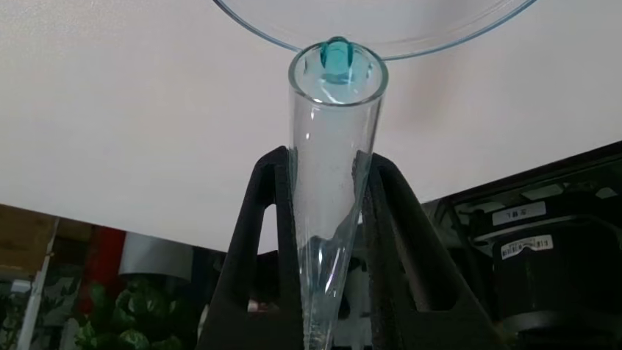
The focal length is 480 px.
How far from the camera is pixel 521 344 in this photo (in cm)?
34.0

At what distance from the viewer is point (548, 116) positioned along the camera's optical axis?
0.243 meters

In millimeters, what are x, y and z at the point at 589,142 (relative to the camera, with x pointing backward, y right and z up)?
(-265, 151, 18)

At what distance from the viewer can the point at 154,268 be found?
221.4 cm

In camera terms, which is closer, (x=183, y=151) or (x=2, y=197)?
(x=183, y=151)

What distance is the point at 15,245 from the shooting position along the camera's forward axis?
2061 mm

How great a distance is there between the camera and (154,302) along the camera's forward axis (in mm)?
2093

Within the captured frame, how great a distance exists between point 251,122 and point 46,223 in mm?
2294

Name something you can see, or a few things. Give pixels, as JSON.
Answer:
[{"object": "beaker", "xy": [232, 1]}, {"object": "clear test tube", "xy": [336, 112]}]

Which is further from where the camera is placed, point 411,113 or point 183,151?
point 183,151

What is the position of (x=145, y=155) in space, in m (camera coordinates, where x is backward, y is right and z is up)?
(-0.301, -0.107, 0.013)

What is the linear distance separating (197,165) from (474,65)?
184 millimetres

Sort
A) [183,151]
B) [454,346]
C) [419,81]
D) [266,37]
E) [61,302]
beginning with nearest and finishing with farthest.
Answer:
[454,346] → [266,37] → [419,81] → [183,151] → [61,302]

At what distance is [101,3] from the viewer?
180 millimetres

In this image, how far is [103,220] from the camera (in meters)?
0.432

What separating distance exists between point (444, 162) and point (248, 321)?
0.235 m

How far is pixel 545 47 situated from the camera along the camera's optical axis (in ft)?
0.640

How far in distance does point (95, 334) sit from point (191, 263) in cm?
54.6
